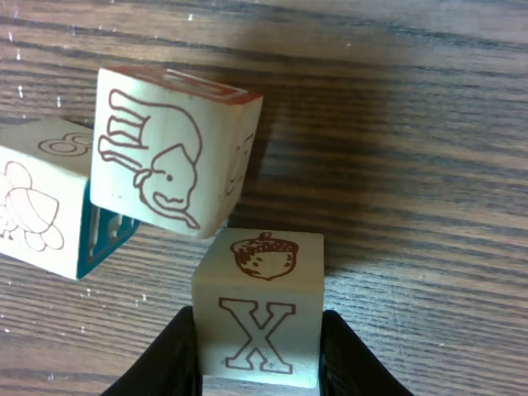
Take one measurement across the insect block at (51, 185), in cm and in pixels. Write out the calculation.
True span ≈ 4.3 cm
Endpoints: (48, 120), (56, 273)
Apparent span = √((56 − 48)² + (273 − 120)²) = 153 px
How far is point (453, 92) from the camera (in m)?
0.087
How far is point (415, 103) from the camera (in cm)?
9.0
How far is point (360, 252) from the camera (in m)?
0.106
